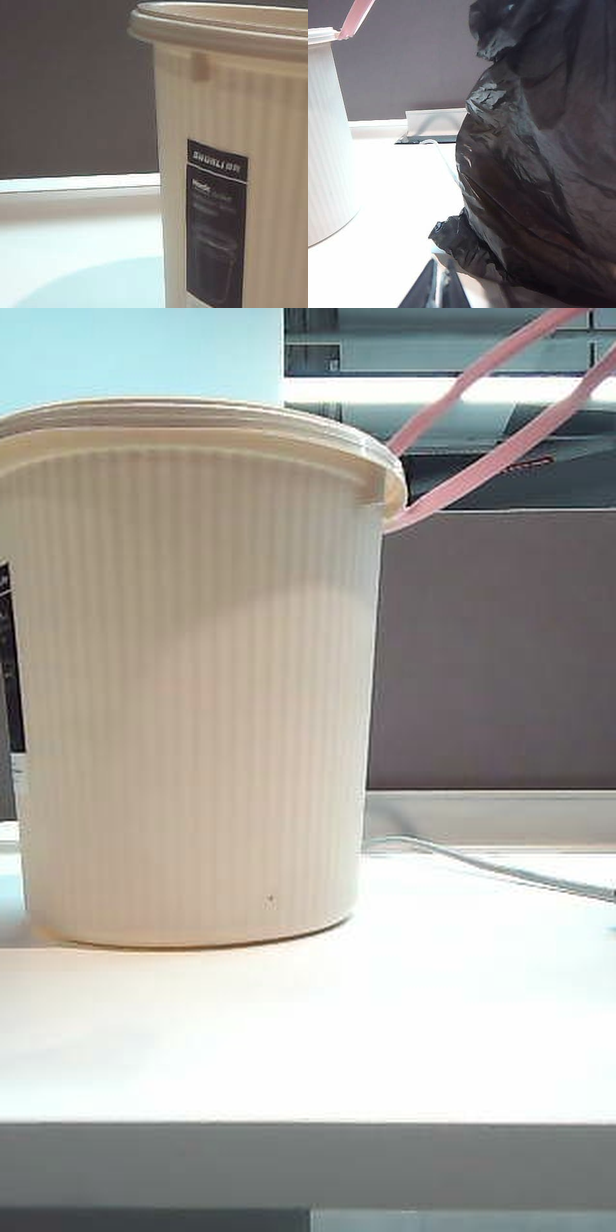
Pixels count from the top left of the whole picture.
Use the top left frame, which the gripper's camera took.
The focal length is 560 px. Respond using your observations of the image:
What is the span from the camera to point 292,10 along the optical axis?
0.439m

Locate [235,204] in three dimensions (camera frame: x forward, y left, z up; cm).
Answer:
(28.9, -4.2, -2.6)

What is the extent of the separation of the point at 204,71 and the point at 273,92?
0.124 ft

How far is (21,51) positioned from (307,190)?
0.515 metres

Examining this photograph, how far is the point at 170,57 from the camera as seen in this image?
0.970 ft

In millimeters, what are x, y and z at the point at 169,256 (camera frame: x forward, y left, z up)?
(355, -9, -65)

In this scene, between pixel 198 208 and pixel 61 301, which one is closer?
pixel 198 208

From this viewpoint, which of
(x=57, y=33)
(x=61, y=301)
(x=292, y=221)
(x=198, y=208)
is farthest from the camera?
(x=57, y=33)

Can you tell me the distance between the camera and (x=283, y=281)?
0.288m

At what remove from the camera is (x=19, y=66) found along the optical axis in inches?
28.04

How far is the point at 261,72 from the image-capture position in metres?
0.255

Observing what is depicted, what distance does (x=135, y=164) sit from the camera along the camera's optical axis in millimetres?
782

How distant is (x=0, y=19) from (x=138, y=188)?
0.267 metres

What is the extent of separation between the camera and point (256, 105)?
26.4 cm

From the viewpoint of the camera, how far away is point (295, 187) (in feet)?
0.880

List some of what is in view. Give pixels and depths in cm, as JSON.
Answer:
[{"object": "narrow black-and-white label strip", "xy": [215, 246], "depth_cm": 30.7}]

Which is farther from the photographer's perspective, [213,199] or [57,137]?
[57,137]

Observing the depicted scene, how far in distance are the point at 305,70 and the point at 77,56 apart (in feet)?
1.675
